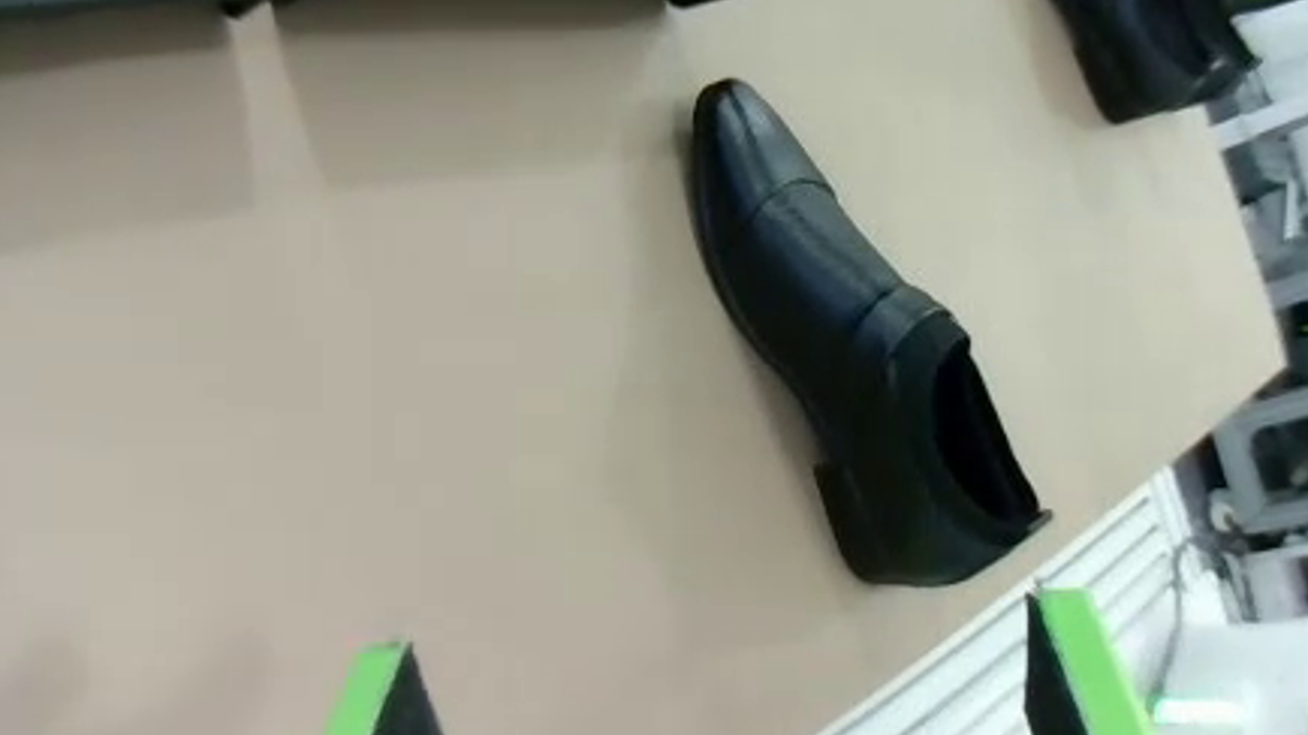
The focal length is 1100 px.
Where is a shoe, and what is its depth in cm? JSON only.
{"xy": [926, 489], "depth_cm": 48.1}
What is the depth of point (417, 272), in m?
0.437
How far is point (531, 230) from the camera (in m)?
0.479
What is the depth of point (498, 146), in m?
0.477
